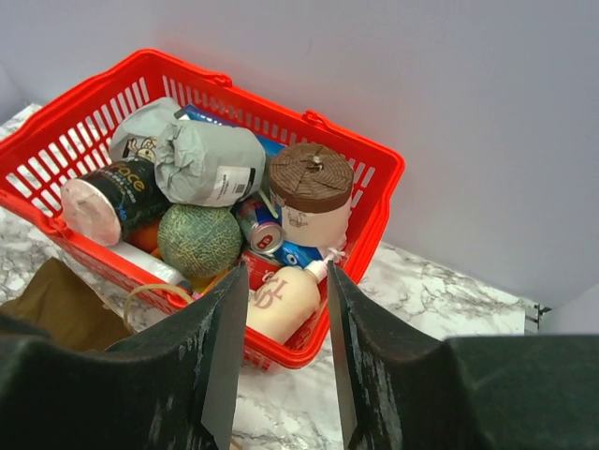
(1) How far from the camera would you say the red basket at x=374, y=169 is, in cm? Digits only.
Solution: 54
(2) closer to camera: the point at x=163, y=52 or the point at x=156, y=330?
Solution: point at x=156, y=330
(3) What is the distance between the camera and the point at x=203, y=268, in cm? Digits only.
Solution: 51
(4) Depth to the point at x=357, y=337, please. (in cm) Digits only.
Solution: 8
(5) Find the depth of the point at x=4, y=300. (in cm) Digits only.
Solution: 57
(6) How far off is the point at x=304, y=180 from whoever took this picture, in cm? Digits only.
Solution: 47
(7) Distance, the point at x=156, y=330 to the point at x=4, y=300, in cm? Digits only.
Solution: 65
